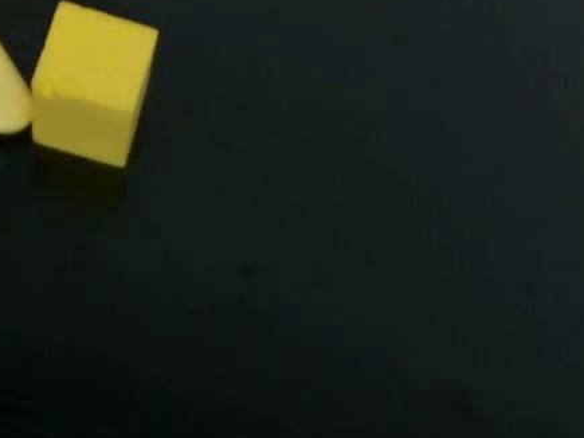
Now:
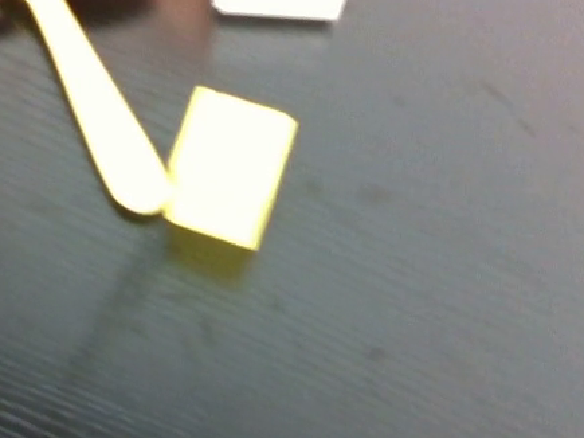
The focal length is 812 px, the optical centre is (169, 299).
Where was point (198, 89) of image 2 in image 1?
[61, 4]
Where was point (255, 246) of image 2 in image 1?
[124, 164]
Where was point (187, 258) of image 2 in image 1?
[55, 181]
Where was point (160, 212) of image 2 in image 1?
[25, 134]
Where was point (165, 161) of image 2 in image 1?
[30, 82]
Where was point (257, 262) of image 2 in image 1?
[127, 186]
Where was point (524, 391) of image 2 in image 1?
[392, 298]
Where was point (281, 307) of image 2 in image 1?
[153, 227]
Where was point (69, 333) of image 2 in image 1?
out of view
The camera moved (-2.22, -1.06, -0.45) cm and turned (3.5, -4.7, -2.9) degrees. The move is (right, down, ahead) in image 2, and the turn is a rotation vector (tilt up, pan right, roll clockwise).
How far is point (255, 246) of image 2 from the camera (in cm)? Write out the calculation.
Match in image 1: (124, 164)
Lens distortion: small
With the camera's turn undone = (124, 164) rotated by (-3.5, 4.7, 2.9) degrees = (196, 214)
Disparity in x = 196 - 255 = -59 px
Pixels from centre = 196 - 169 = 27 px
Depth = (focal length * move right - pixels from centre * move ahead) / disparity = (812 * (-2.22) - 27 * (-0.45)) / (-59) = (-1802.64 - (-12.15)) / (-59) = -1790.49 / (-59) = 30.3 cm
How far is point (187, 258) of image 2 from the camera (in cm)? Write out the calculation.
Match in image 1: (55, 181)
Lens distortion: small
With the camera's turn undone = (55, 181) rotated by (-3.5, 4.7, 2.9) degrees = (128, 228)
Disparity in x = 128 - 187 = -59 px
Pixels from centre = 128 - 169 = -41 px
Depth = (focal length * move right - pixels from centre * move ahead) / disparity = (812 * (-2.22) - (-41) * (-0.45)) / (-59) = (-1802.64 - 18.45) / (-59) = -1821.09 / (-59) = 30.9 cm
